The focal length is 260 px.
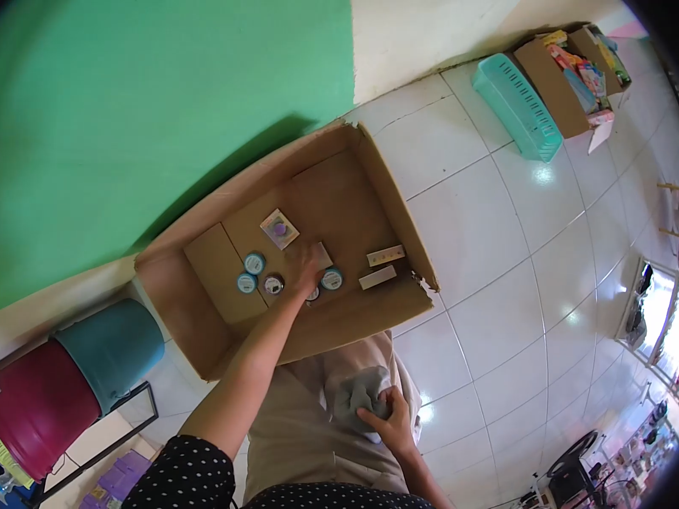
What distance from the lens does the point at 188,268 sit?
2.027 feet

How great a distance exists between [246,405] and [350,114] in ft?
1.97

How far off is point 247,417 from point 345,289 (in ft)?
1.43

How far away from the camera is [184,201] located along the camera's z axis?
1.530 ft

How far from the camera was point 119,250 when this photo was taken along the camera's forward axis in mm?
427

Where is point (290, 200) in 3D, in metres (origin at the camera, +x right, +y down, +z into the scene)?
(-0.117, -0.132, 0.619)

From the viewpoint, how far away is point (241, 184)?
0.45 metres

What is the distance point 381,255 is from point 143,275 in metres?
0.55

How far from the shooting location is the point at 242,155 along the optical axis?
0.47 m

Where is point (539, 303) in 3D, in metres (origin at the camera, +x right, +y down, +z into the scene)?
(0.634, 0.145, 0.631)

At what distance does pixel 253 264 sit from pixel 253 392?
1.393 feet

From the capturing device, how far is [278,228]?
1.972 ft

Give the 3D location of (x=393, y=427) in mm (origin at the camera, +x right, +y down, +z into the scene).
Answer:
(83, 243, 308)

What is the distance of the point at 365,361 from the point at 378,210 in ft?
1.10

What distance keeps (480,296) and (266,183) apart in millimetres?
615

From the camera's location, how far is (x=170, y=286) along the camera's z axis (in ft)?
1.68

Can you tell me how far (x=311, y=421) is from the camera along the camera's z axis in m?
0.42

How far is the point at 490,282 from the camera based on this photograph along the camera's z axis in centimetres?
62.4
